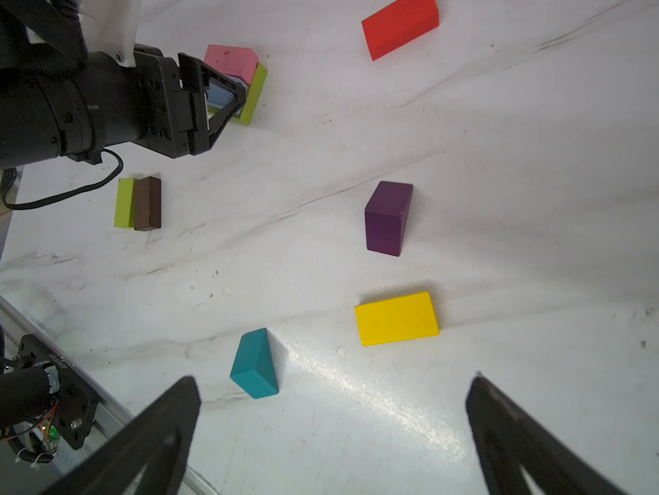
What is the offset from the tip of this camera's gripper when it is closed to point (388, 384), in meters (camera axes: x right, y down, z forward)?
(0.049, 0.058, 0.134)

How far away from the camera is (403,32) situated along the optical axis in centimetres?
22.7

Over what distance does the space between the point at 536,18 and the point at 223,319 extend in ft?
1.215

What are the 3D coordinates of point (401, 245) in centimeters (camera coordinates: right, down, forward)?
(5.8, -0.2, 22.5)

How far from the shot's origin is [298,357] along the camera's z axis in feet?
0.864

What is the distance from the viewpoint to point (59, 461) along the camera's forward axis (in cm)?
39.4

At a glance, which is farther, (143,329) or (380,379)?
(143,329)

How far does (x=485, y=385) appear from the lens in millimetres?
87

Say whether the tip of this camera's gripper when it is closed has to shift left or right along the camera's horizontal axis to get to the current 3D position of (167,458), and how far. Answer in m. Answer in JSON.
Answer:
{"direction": "left", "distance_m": 0.047}

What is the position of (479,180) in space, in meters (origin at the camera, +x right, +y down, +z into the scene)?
(0.116, -0.049, 0.211)

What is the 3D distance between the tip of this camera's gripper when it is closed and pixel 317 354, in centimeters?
16.6

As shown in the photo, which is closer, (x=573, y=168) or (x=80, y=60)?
(x=80, y=60)

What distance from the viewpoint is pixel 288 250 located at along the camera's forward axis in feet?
0.899

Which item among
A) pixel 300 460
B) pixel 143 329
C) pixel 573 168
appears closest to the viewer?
pixel 573 168

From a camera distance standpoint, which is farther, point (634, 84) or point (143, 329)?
point (143, 329)

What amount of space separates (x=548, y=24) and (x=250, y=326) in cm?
34.7

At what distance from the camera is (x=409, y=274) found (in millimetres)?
228

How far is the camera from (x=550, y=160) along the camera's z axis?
0.194 meters

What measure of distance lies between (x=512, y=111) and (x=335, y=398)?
0.853 feet

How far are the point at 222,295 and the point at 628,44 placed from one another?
0.384m

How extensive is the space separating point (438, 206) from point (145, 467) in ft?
0.714

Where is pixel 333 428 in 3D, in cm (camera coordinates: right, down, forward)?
(0.3, 14.6, 24.7)

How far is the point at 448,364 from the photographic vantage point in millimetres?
214

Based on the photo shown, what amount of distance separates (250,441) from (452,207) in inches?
10.90

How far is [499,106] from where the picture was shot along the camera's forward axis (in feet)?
0.682

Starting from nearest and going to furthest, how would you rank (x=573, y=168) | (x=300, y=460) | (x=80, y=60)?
(x=80, y=60) → (x=573, y=168) → (x=300, y=460)

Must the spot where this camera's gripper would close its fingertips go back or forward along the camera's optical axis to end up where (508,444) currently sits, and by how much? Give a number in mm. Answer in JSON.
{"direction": "back", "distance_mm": 20}
